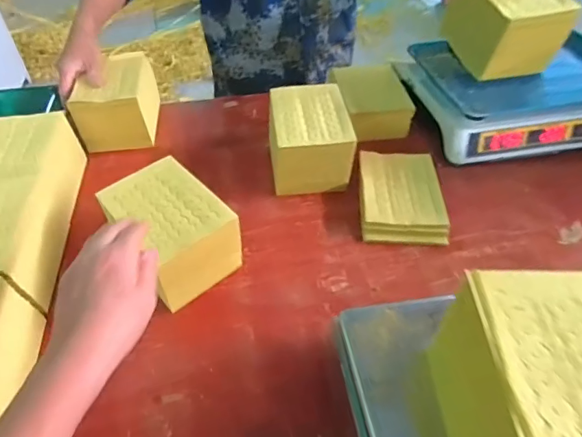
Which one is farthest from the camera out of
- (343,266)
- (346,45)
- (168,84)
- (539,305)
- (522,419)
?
(168,84)

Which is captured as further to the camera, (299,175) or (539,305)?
(299,175)

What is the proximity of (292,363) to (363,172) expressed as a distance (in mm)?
325

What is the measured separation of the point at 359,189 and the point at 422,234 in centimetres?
12.3

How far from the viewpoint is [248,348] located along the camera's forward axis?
521 millimetres

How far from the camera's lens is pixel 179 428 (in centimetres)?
45.7

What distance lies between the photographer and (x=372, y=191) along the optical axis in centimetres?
67.0

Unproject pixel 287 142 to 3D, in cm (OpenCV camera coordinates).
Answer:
(-0.6, -11.1, 62.9)

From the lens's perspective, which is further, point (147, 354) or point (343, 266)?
point (343, 266)

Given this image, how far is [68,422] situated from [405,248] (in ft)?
1.565

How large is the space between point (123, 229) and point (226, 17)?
74.8 cm

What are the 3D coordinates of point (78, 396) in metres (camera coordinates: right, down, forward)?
(-0.144, 0.120, 0.280)

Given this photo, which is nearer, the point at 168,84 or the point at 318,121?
the point at 318,121

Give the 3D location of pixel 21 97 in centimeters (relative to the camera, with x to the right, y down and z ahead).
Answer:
(-149.6, -67.0, 226.9)

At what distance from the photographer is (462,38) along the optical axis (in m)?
0.758

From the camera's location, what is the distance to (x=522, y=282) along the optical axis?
33.3 centimetres

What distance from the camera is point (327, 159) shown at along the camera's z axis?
0.645m

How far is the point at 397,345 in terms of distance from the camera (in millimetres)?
415

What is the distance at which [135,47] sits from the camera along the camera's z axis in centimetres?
254.9

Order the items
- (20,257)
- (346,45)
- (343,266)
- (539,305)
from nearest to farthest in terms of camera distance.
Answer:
1. (539,305)
2. (20,257)
3. (343,266)
4. (346,45)

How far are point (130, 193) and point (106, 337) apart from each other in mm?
283

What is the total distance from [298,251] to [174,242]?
0.191 metres

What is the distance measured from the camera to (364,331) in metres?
0.428
